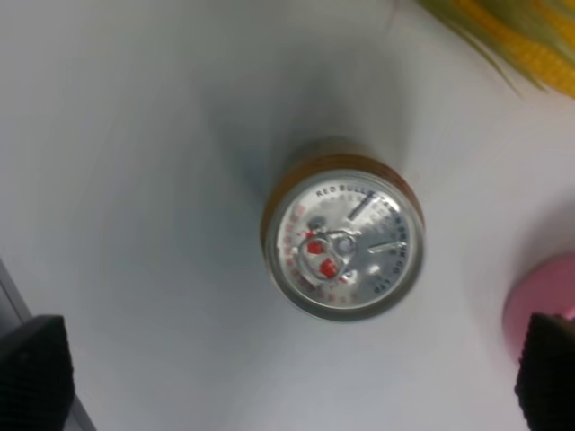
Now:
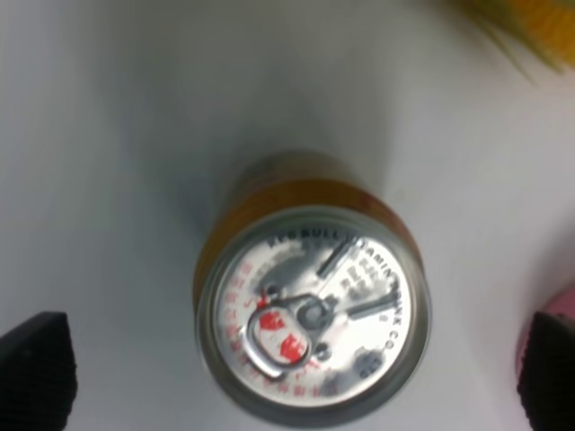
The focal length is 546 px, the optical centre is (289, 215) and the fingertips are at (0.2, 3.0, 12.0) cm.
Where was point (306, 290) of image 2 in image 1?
[340, 227]
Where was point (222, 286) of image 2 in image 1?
[283, 220]
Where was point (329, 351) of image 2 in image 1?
[354, 272]
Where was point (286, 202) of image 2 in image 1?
[328, 166]
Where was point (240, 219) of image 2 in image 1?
[297, 176]
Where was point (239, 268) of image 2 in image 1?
[296, 208]
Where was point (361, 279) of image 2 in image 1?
[379, 224]
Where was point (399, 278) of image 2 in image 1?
[405, 225]
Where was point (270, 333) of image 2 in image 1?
[314, 256]
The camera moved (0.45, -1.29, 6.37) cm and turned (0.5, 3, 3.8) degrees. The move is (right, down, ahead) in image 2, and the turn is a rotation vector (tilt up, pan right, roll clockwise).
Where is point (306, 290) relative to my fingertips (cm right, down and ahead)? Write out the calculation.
Same point in image 1: (340, 227)
Lens distortion: small
Without the rotation = (340, 227) rotated by (-0.5, -3, -3.8) degrees = (312, 229)
Disparity in y = 229 - 290 = -61 px
Pixels from centre = 229 - 215 = 14 px
Depth = (focal length * move down - pixels from centre * move ahead) / disparity = (546 * (-1.29) - 14 * 6.37) / (-61) = (-704.34 - 89.18) / (-61) = -793.52 / (-61) = 13.0 cm
Right of the camera = (x - centre x) * depth / focal length = (306 - 289) * 13.0 / 546 = 0.4 cm
Down from the camera = (y - centre y) * depth / focal length = (290 - 215) * 13.0 / 546 = 1.8 cm
From the fingertips = (right, down, depth) - fingertips = (0.4, 1.8, 13.0) - (0.2, 3.0, 12.0) = (0.2, -1.2, 1.0) cm
Would the fingertips close on that exact spot? maybe
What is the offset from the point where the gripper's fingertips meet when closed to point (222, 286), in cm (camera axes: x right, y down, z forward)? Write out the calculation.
Same point in image 1: (283, 220)
Lens distortion: small
Without the rotation = (283, 220) rotated by (-0.5, -3, -3.8) degrees = (255, 226)
Disparity in y = 226 - 286 = -60 px
Pixels from centre = 226 - 215 = 11 px
Depth = (focal length * move down - pixels from centre * move ahead) / disparity = (546 * (-1.29) - 11 * 6.37) / (-60) = (-704.34 - 70.07) / (-60) = -774.41 / (-60) = 12.9 cm
Right of the camera = (x - centre x) * depth / focal length = (222 - 289) * 12.9 / 546 = -1.6 cm
Down from the camera = (y - centre y) * depth / focal length = (286 - 215) * 12.9 / 546 = 1.7 cm
From the fingertips = (right, down, depth) - fingertips = (-1.6, 1.7, 12.9) - (0.2, 3.0, 12.0) = (-1.8, -1.3, 0.9) cm
Would the fingertips close on that exact spot? maybe
